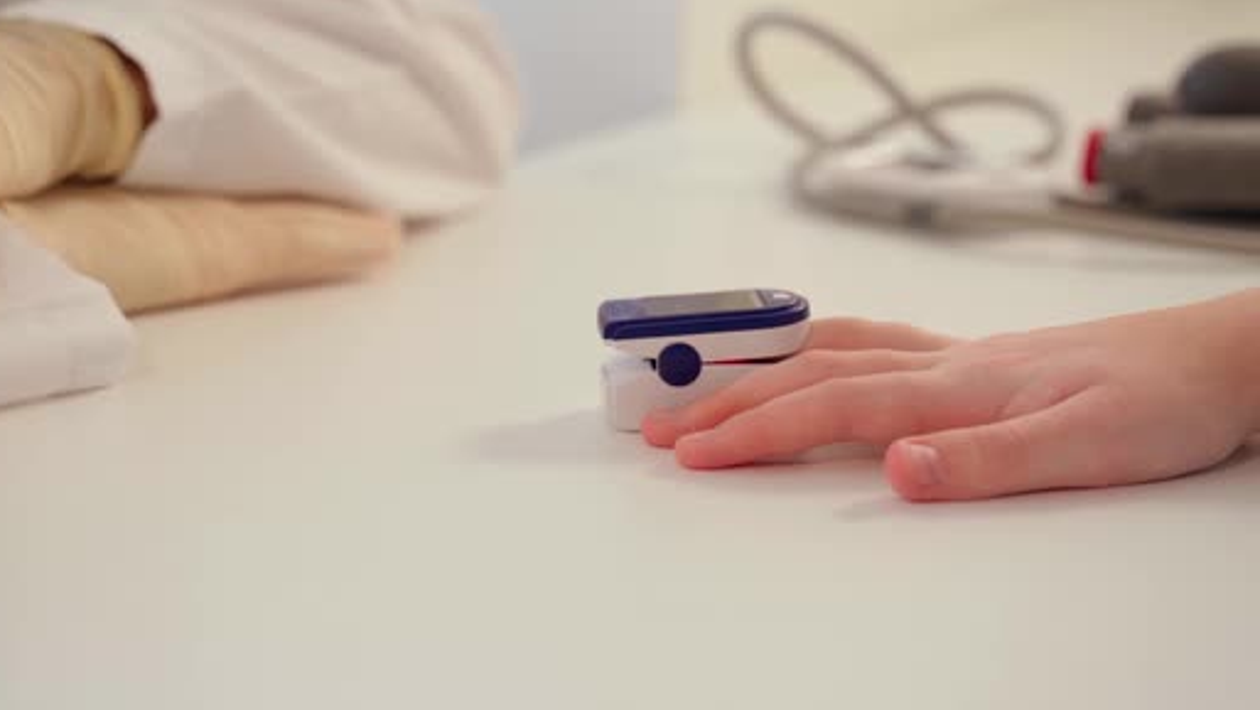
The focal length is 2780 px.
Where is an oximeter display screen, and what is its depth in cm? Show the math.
Position in the image: (703, 303)
Opposite edges: (642, 308), (762, 300)
Apparent span = sqrt((762 - 642)**2 + (308 - 300)**2) = 120 px
Real span ~ 3.3 cm
Distance = focal length * real span / apparent span = 2780 * 3.3 / 120 = 76.5 cm
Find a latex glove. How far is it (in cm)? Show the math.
Position in the image: (200, 241)
Opposite edges: (13, 222), (396, 246)
Apparent span = sqrt((396 - 13)**2 + (246 - 222)**2) = 384 px
Real span ~ 12.3 cm
Distance = focal length * real span / apparent span = 2780 * 12.3 / 384 = 89.0 cm
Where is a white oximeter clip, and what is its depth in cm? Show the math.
Position in the image: (693, 347)
Opposite edges: (602, 377), (809, 310)
Apparent span = sqrt((809 - 602)**2 + (377 - 310)**2) = 218 px
Real span ~ 5.9 cm
Distance = focal length * real span / apparent span = 2780 * 5.9 / 218 = 75.2 cm
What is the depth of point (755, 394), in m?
0.751
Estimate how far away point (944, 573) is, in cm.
67.8
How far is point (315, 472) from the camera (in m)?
0.750
